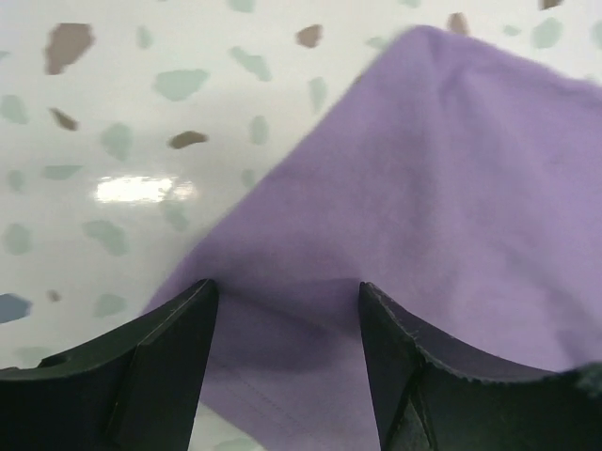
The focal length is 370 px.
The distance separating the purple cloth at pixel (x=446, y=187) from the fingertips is 8.3 cm.
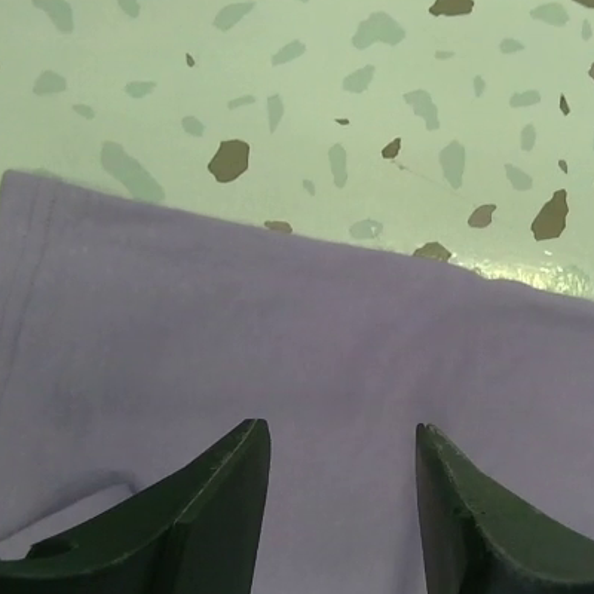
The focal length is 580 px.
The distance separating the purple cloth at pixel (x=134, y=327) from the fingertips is 12.4 cm.
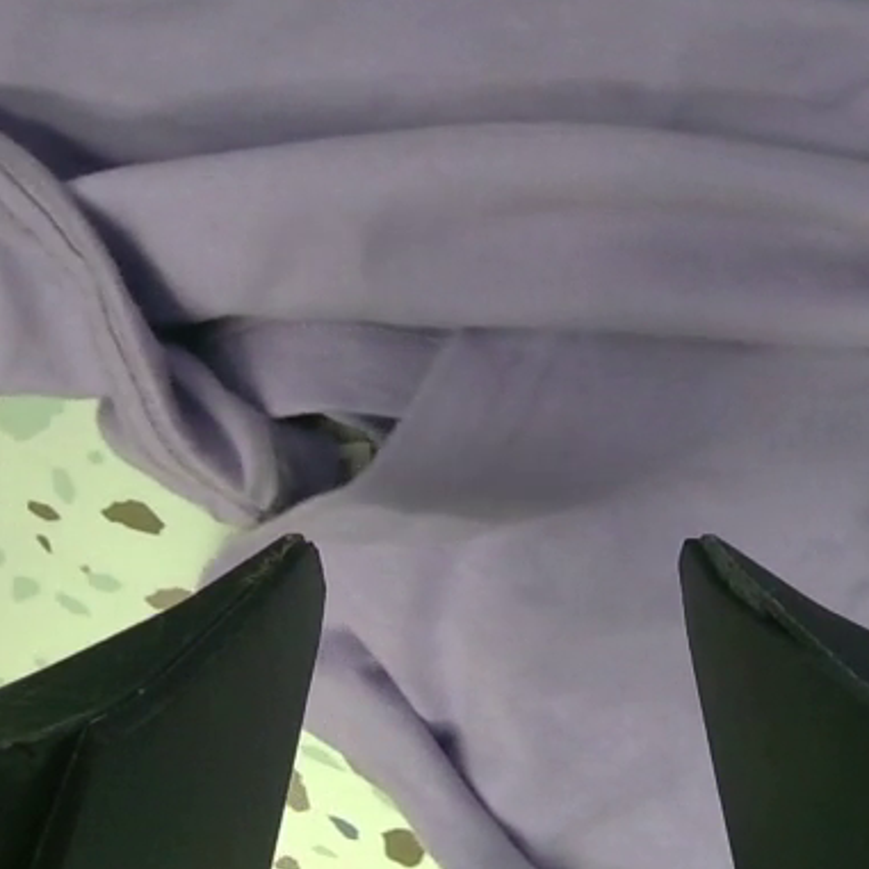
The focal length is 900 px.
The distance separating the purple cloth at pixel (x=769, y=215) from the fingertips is 7.1 cm.
